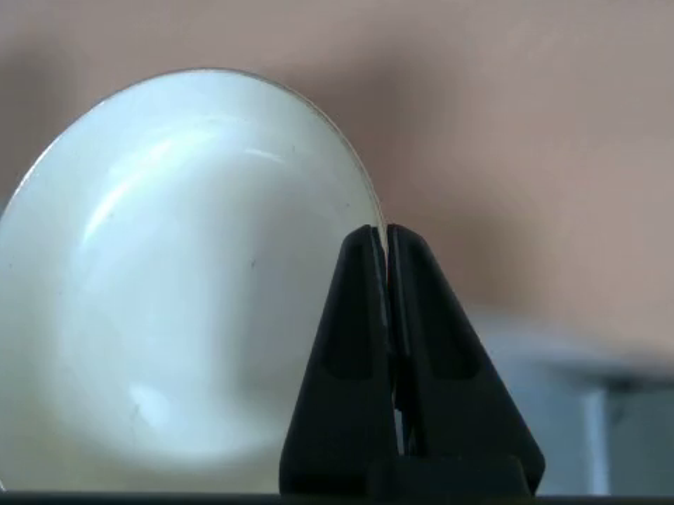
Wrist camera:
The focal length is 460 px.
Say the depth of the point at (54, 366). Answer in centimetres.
17.0 cm.
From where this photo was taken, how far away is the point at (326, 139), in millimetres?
142 mm.
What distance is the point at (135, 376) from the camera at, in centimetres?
16.8 cm.
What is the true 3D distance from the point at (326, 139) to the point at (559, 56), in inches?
4.3 in.
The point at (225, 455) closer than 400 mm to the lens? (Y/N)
Y.
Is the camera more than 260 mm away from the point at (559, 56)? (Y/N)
N.
